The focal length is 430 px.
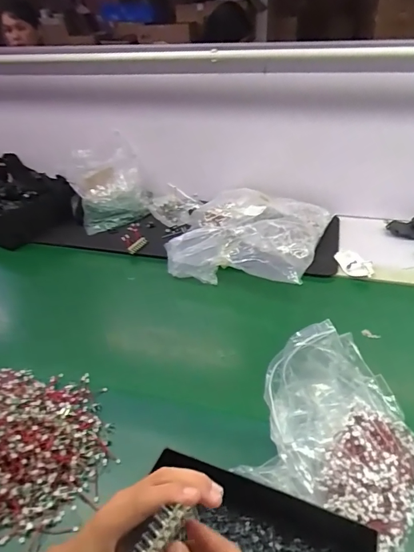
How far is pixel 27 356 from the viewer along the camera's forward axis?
0.871 m

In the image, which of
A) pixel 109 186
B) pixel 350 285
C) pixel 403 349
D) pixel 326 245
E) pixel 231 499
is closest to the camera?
pixel 231 499

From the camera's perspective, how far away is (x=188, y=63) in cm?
100.8

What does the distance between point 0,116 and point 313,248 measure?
984 millimetres

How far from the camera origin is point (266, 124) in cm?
106.3

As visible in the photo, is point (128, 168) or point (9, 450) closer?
point (9, 450)

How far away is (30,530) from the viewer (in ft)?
1.623

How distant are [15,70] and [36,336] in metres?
0.767

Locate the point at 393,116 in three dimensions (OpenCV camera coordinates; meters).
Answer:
(0.435, -0.372, 0.994)

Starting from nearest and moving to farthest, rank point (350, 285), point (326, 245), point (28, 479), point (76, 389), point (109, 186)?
point (28, 479) < point (76, 389) < point (350, 285) < point (326, 245) < point (109, 186)

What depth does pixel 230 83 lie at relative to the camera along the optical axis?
3.330 feet

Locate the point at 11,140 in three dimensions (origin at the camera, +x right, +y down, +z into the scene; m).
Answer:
(-0.581, -0.404, 1.264)

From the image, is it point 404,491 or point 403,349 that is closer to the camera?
point 404,491

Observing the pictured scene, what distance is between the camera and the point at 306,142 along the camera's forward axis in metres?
1.078

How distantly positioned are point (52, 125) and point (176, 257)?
64.9 cm

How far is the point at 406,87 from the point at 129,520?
99.5cm

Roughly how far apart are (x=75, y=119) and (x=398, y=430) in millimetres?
1118

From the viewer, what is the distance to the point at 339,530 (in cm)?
41.7

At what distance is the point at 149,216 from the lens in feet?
3.732

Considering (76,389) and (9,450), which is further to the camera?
(76,389)

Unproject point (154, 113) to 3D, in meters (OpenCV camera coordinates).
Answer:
(-0.139, -0.428, 1.119)

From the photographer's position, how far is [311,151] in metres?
1.096

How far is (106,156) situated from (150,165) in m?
0.138
